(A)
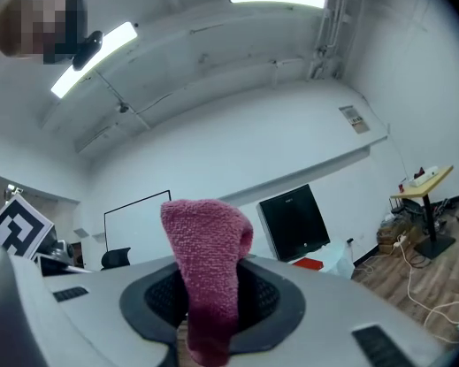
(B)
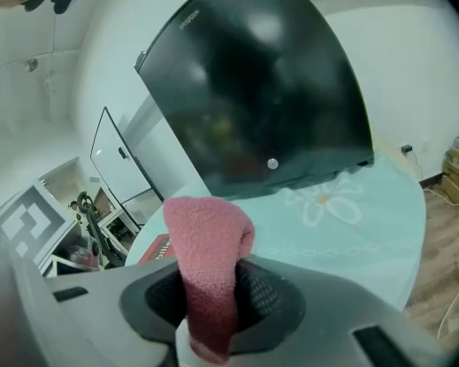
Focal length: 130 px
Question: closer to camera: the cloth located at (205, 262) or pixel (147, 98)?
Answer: the cloth located at (205, 262)

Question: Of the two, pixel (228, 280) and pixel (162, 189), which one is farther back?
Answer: pixel (162, 189)

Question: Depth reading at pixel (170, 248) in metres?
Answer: around 0.24 m

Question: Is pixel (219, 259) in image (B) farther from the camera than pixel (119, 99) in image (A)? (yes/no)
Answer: no

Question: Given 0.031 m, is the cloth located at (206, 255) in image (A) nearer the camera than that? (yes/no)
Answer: no

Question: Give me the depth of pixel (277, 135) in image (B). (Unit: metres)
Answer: around 0.23 m

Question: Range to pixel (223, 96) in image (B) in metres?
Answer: around 0.23 m

